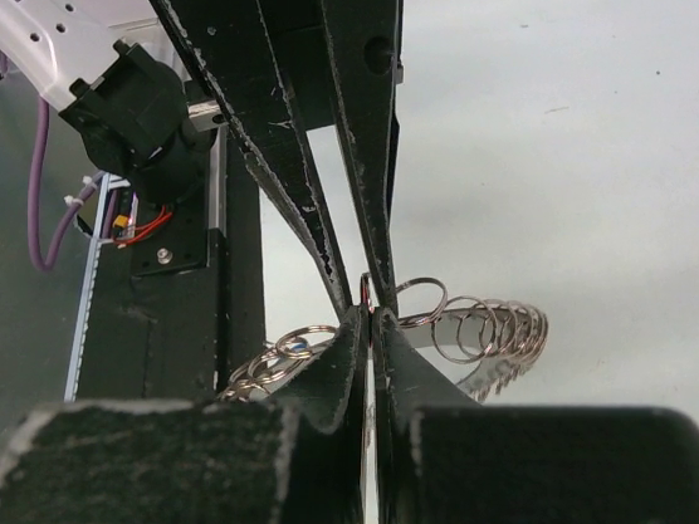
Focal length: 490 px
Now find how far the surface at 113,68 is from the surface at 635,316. 447 millimeters
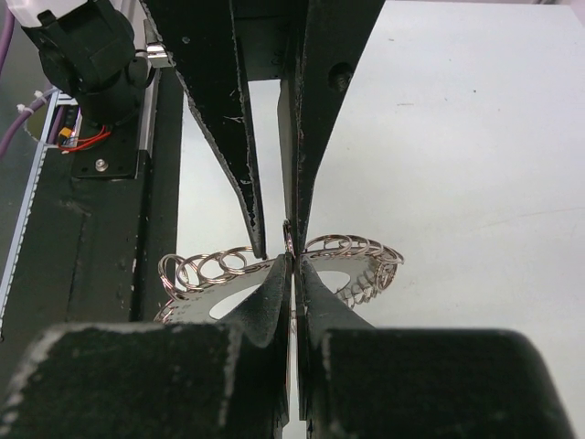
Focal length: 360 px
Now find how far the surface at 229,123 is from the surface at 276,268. 51 millimeters
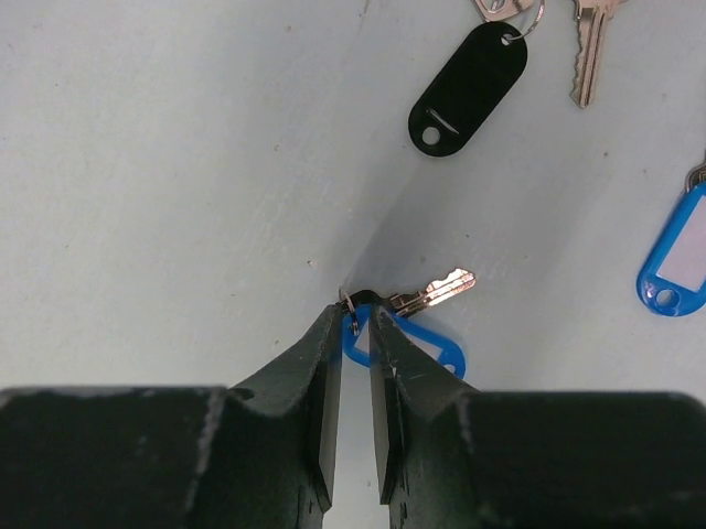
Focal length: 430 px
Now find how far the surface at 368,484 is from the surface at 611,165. 147 millimeters
